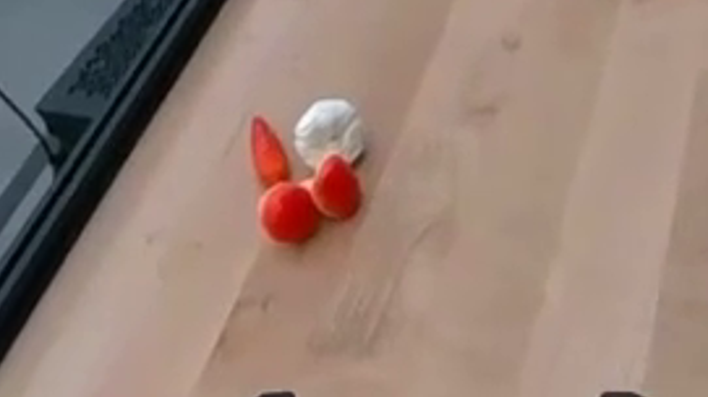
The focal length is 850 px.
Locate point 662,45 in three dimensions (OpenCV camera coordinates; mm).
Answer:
(157, -77, 438)

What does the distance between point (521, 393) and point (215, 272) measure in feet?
0.550

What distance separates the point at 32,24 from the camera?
100.77 inches

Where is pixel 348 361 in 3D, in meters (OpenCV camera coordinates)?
(-0.002, 0.071, 0.363)

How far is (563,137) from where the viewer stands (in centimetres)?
41.6

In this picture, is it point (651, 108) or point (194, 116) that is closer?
point (651, 108)

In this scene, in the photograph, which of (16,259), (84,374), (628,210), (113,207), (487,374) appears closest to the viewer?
(487,374)

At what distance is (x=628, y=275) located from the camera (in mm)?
352

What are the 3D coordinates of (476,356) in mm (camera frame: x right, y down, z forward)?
(51, 66, 346)

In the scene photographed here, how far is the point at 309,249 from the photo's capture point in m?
0.413

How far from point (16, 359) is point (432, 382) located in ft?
0.708

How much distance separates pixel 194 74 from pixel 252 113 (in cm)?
6.4

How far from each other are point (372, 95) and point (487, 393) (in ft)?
0.657

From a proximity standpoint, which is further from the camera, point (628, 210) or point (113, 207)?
point (113, 207)

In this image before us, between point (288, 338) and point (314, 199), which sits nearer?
point (288, 338)

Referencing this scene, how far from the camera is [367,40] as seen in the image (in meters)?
0.509

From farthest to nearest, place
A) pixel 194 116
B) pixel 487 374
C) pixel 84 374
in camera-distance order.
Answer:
1. pixel 194 116
2. pixel 84 374
3. pixel 487 374

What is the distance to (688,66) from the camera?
42.3 centimetres

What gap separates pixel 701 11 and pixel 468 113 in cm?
13.1

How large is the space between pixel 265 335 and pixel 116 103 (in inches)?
7.77

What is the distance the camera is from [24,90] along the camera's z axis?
7.648ft

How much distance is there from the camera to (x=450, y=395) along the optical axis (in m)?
0.338

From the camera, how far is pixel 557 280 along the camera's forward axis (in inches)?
14.17
